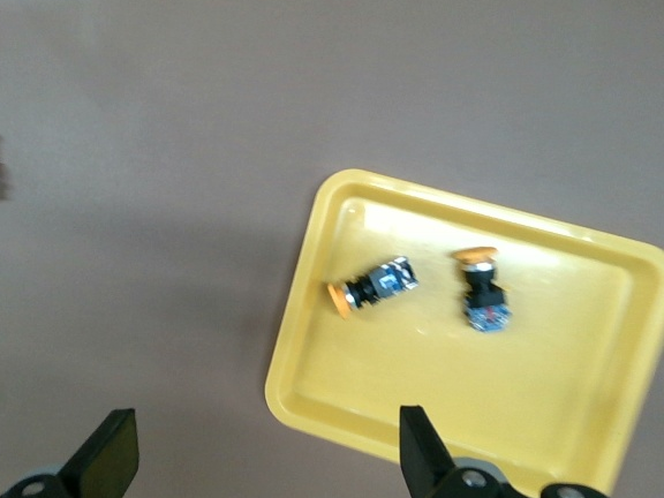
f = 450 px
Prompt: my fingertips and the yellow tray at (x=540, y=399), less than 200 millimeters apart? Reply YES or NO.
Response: NO

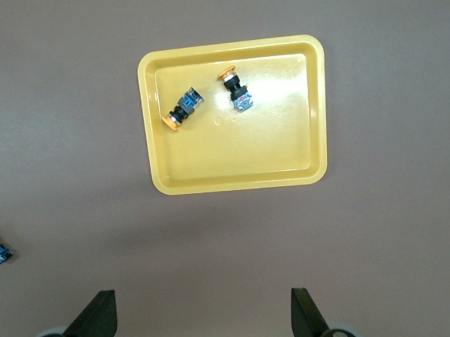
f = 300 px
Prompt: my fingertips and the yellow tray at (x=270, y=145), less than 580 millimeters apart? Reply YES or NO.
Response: YES

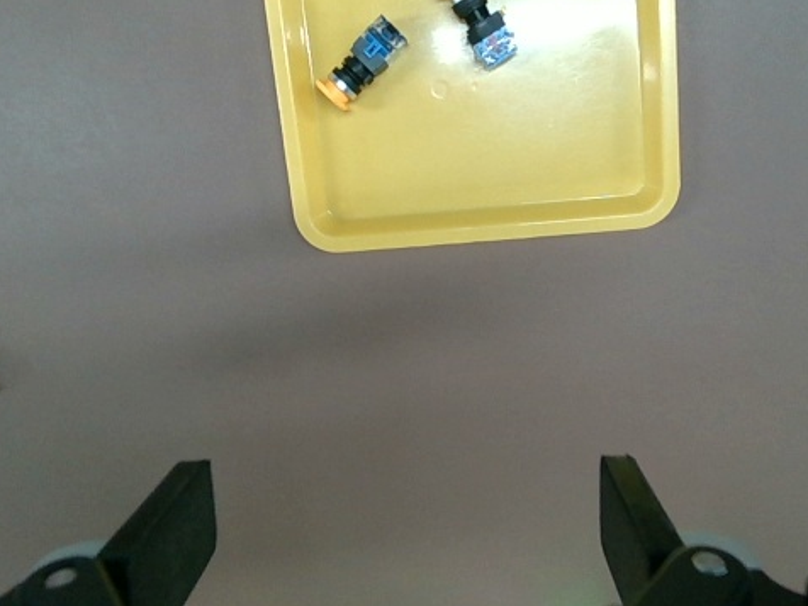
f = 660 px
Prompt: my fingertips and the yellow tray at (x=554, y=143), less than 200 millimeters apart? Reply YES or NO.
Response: NO

